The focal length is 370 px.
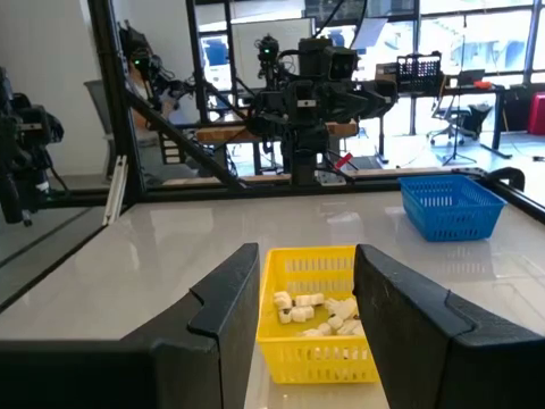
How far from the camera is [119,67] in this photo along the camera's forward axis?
726mm

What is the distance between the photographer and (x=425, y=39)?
3.160 m

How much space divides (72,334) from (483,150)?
10.692ft

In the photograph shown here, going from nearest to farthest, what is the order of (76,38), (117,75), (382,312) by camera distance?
(382,312) → (117,75) → (76,38)

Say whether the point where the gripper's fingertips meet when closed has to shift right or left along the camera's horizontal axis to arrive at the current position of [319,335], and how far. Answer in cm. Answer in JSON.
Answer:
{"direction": "right", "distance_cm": 3.2}

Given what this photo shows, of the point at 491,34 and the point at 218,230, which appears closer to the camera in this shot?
the point at 218,230

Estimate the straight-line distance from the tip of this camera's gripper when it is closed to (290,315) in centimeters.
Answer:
28.8

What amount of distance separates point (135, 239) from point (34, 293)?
0.623 feet

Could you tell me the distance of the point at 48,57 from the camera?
10.281ft

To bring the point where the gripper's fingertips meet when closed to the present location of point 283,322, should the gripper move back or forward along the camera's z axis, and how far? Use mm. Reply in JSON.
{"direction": "forward", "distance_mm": 273}

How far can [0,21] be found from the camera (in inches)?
120.31

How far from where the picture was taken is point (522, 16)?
3100 mm

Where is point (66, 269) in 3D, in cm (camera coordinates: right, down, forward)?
(-32.3, 10.3, 58.7)

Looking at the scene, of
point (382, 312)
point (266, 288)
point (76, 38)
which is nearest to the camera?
point (382, 312)

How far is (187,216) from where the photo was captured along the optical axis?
77.2cm

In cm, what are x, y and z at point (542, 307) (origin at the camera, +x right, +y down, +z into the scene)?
(28.7, 10.9, 38.5)

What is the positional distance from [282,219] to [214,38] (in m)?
2.258

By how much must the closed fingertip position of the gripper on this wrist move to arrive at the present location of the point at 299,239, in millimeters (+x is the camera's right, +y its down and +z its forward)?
(32, 39, 510)

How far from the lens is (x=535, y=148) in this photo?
9.653 ft

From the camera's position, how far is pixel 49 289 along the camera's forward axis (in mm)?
534

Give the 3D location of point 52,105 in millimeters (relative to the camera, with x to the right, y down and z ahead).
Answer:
(-1900, -860, 3230)

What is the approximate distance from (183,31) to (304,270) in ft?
10.034

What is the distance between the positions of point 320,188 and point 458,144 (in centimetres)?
280.5

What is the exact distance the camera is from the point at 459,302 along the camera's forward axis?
0.071 meters

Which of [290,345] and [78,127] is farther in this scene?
[78,127]

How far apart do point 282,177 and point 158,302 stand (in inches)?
19.38
